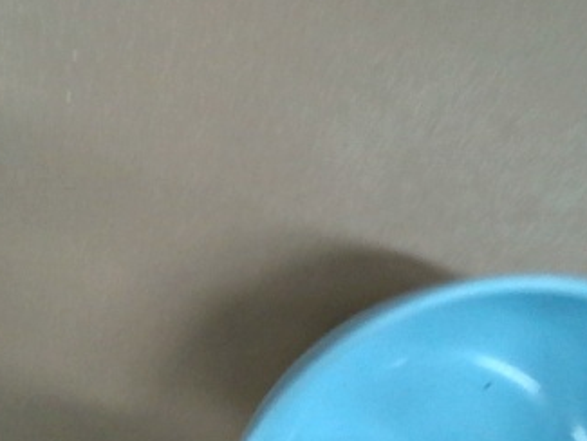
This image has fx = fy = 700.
What depth would a depth sensor at the camera report for the spot at (73, 225) in centimeters?

17.7 centimetres

What's the camera's distance to the spot at (53, 402) in centimeters?

18.0 centimetres

Length of the straight line joining the spot at (18, 375) and the spot at (73, 225) in centimeters?

4.2 centimetres

Along the viewing direction, how far away is the spot at (18, 375) in centimeters?

17.8 centimetres

Checking: how far is the spot at (250, 158) from my camera right now in centimeters?

18.3 centimetres

I want to know how far the spot at (149, 11) is from the spot at (96, 174). I need it in centimeters.

4.2 centimetres

